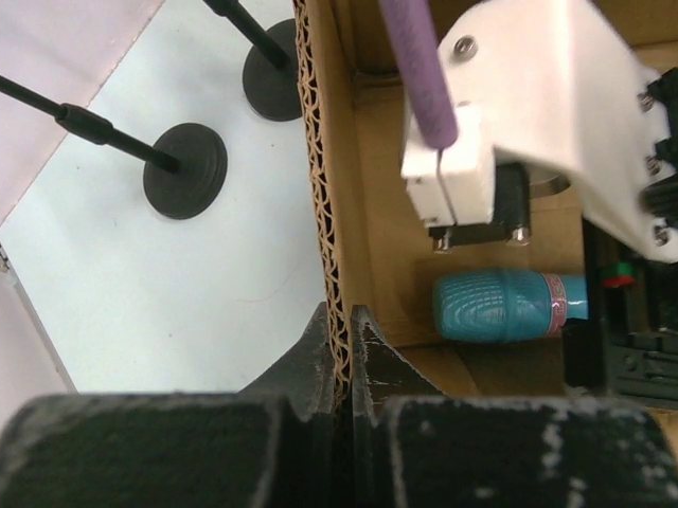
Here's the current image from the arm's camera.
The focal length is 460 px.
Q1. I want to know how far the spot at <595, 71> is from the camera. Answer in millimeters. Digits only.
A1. 106

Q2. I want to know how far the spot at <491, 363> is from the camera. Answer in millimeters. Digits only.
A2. 258

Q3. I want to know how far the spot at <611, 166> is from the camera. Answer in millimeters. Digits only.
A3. 103

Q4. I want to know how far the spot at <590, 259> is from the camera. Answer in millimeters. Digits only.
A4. 129

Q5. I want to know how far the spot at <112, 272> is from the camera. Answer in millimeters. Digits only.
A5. 544

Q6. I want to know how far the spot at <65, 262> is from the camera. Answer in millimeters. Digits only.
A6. 581

